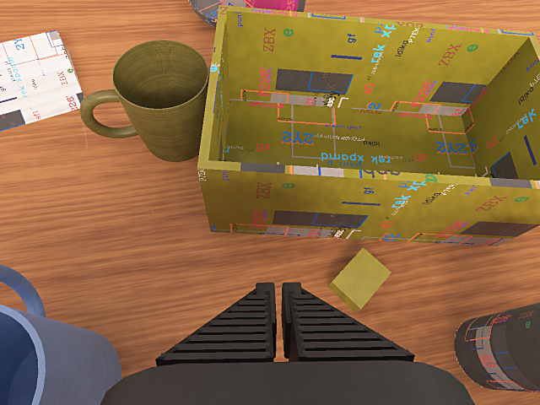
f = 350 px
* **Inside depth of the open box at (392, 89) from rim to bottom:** 10.2 centimetres
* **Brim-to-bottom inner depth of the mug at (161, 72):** 8.0 centimetres
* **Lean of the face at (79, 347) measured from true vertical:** 0°
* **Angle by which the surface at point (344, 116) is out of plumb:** 90°
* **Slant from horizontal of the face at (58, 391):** 90°
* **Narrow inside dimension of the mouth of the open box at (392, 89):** 14.2 centimetres
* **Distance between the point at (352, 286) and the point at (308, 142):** 15.1 centimetres
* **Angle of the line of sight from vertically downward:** 26°
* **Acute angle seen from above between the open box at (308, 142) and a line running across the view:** 1°
